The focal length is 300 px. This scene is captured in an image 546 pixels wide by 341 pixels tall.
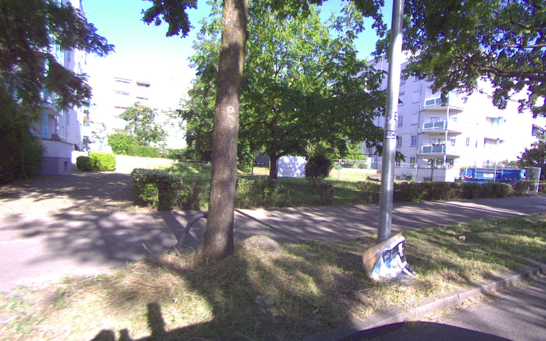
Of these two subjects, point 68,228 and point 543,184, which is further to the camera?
point 543,184

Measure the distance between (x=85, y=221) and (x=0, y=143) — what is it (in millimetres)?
5628

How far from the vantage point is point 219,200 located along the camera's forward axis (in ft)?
11.9

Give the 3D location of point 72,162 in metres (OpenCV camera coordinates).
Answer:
(-15.93, -0.61, 23.96)

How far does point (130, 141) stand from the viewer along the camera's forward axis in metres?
33.7

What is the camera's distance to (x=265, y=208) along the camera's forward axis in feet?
30.7

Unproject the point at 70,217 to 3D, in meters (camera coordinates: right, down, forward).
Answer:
(-4.45, 1.00, 6.58)

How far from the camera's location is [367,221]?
324 inches

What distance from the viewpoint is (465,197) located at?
16.0 metres

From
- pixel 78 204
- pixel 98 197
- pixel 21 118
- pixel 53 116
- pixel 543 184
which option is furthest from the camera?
pixel 543 184

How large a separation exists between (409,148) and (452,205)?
3034cm

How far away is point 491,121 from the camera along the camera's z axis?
1658 inches

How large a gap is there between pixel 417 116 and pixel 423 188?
28.7 m

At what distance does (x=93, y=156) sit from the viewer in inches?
911

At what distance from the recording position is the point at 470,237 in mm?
6993

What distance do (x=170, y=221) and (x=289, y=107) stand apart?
5.19 m

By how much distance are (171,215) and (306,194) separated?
6895 mm

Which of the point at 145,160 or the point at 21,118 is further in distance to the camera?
the point at 145,160

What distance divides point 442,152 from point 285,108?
32816mm

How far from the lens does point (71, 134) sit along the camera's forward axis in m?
28.7

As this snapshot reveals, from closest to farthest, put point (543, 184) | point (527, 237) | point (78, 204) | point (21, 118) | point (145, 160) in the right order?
point (527, 237)
point (78, 204)
point (21, 118)
point (543, 184)
point (145, 160)

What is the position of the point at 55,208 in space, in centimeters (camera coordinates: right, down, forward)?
(-521, 88, 717)

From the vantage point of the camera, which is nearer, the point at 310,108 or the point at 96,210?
the point at 96,210
